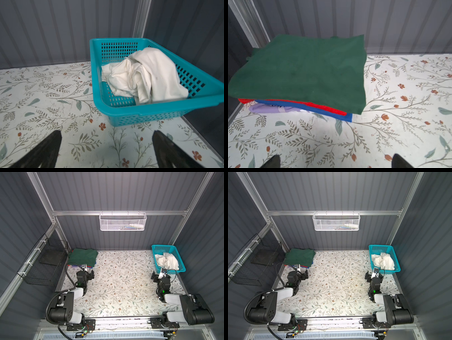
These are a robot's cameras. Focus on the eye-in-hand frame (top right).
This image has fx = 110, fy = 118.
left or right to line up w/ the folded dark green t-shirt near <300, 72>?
Left.

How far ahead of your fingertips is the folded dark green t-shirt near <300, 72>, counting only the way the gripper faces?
0.179 m.

